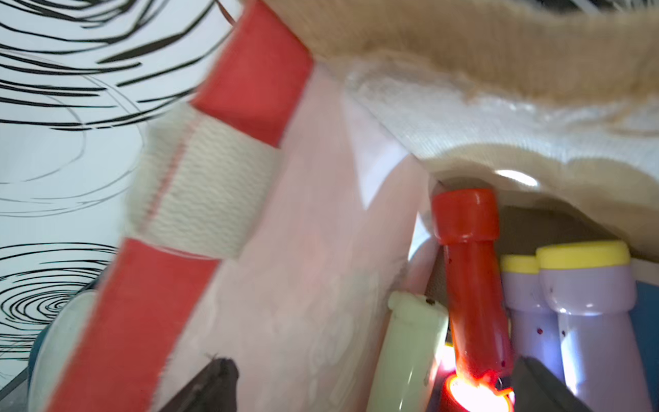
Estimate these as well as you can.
[request] What is the Euclidean distance between the spot at pixel (539, 192) and the spot at pixel (121, 23), in centimeters? Leave out the unit.
[reply] 32.9
[request] Which of the spot at pixel (108, 110) and the spot at pixel (440, 143) is at the greater distance from the camera?
[reply] spot at pixel (108, 110)
[request] How far does the spot at pixel (441, 262) sit from the spot at pixel (535, 43), in centimeters? Leave out the unit.
[reply] 22.6
[request] is the spot at pixel (535, 43) closer than 4 cm to the camera
True or false?
[reply] False.
